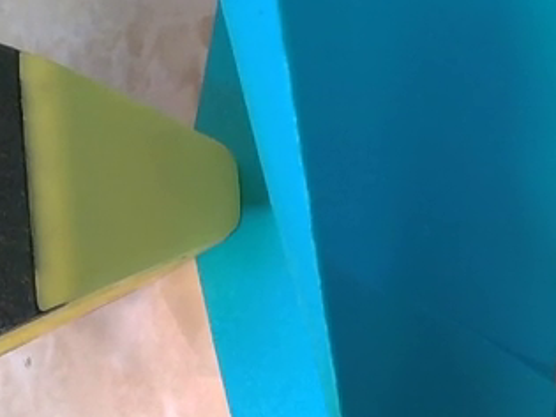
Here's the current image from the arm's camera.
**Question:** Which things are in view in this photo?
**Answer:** A yellow-green gripper finger, a blue box-like object and a mottled pale surface.

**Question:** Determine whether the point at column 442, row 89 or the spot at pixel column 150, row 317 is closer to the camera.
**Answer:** The point at column 442, row 89.

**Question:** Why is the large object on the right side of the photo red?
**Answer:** The large object on the right is blue, not red.

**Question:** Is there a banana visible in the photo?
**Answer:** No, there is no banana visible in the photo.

